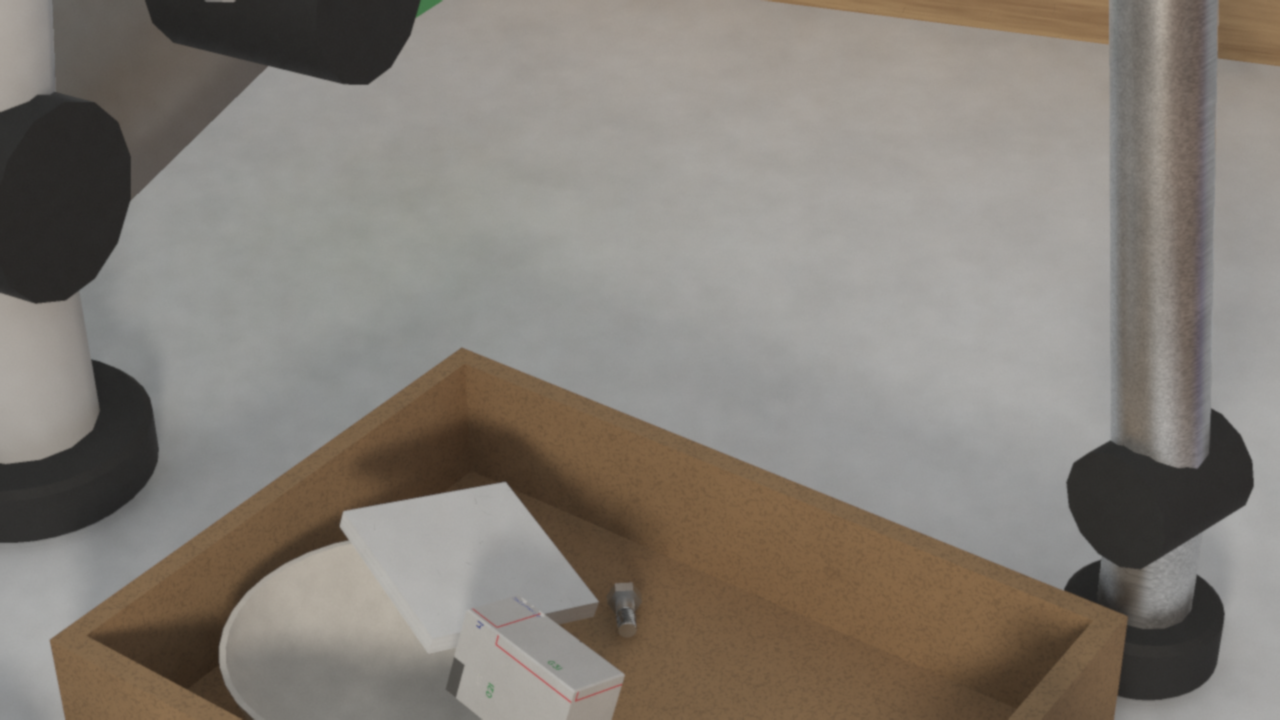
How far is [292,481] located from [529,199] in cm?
43.5

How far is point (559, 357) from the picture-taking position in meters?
1.41

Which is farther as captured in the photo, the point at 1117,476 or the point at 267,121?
the point at 267,121

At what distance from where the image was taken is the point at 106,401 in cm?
131.7

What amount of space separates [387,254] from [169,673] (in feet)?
1.43

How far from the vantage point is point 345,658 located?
1.17 metres

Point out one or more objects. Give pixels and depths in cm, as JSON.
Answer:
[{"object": "tile", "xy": [463, 560], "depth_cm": 112.3}]

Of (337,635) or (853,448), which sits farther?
(853,448)

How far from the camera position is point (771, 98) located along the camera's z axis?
1.69 metres

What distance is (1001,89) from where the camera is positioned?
1698 millimetres

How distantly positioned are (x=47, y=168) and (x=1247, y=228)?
779 mm

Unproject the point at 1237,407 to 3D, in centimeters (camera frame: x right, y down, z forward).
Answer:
(34.7, 2.8, 135.9)

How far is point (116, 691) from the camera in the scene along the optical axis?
1069 millimetres

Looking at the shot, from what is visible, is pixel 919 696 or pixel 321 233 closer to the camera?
pixel 919 696

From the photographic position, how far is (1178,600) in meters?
1.14

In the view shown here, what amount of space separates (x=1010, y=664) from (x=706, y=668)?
0.15 metres

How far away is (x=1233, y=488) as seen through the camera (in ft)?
3.64

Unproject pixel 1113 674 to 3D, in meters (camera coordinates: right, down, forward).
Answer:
(0.222, 0.148, 1.099)
